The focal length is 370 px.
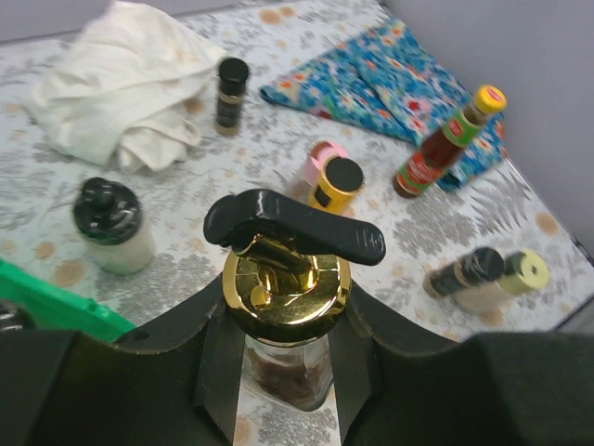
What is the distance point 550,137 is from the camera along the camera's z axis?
60.1cm

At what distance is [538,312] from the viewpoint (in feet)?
1.696

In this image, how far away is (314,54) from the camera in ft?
2.083

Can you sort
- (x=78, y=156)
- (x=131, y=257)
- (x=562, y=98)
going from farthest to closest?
1. (x=562, y=98)
2. (x=78, y=156)
3. (x=131, y=257)

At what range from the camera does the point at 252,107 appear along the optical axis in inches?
21.81

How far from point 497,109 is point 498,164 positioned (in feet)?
0.887

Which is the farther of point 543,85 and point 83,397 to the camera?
point 543,85

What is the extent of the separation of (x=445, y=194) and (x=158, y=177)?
42.5 centimetres

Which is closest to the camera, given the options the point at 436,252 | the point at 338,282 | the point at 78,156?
the point at 338,282

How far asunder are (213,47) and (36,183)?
0.325 meters

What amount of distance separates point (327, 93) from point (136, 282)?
14.97 inches

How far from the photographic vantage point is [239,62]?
0.441 m

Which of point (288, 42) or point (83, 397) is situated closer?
point (83, 397)

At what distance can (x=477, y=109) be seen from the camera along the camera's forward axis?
399 millimetres

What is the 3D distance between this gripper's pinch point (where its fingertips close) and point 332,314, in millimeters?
48

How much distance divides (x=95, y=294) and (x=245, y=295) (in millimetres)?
357

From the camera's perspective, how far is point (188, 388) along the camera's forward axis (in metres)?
0.066

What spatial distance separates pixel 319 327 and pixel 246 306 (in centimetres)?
2.2

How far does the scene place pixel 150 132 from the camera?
43.6cm

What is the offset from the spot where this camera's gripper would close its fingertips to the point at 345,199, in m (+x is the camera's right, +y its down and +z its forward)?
(0.051, -0.042, 0.177)

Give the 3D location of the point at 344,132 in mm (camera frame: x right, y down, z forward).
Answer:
(87, -148, 575)

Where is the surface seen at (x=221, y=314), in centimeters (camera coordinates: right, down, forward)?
(-1.7, 2.2, 9.2)

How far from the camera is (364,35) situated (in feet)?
2.204

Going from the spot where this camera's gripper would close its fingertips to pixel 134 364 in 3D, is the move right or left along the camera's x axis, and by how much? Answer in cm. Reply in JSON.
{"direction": "left", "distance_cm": 1.8}

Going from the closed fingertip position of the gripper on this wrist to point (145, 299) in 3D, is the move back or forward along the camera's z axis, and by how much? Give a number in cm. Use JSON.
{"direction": "forward", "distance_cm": 25.6}

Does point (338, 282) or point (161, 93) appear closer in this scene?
point (338, 282)

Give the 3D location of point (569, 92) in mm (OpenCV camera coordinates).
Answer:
(435, -208, 559)
